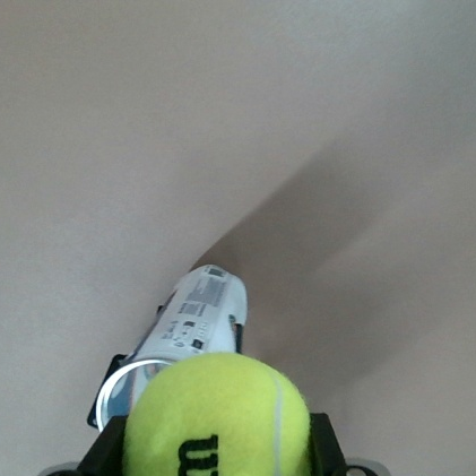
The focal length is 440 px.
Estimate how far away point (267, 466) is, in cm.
12.4
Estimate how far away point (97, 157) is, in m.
0.399
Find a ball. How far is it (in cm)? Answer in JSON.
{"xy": [216, 466], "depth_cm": 12.2}
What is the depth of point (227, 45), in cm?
35.3
